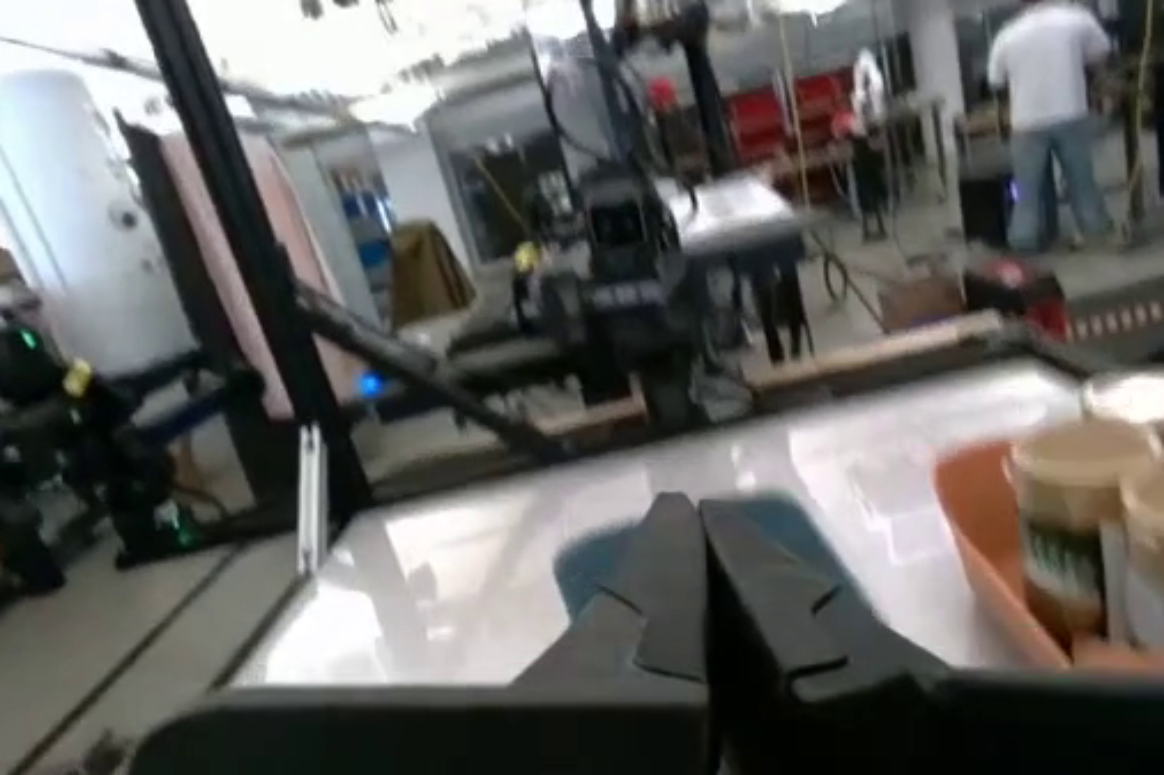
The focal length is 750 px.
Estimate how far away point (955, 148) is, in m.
4.162
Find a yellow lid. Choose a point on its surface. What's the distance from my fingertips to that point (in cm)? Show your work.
Where the fingertips would meet: pixel (692, 528), depth ≈ 10.9 cm
Yellow lid: pixel (1098, 451), depth ≈ 34.3 cm
Ahead = object depth - fingertip depth = 34.3 - 10.9 = 23.4 cm
Right of the fingertips ≈ 21.1 cm
Down from the fingertips ≈ 0.5 cm
Straight-line distance = sqrt(ahead^2 + right^2 + down^2) = sqrt(23.4^2 + 21.1^2 + 0.5^2) = 31.5 cm
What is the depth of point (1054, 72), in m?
3.333
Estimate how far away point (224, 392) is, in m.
1.411
